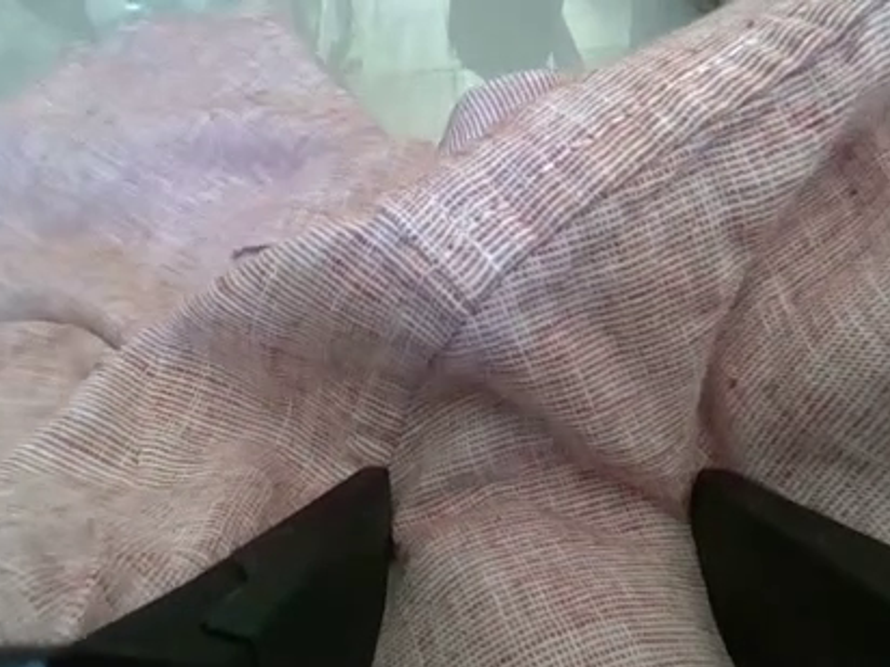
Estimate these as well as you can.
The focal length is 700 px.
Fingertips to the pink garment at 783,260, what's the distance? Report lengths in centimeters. I'd put it at 5.0 centimeters.
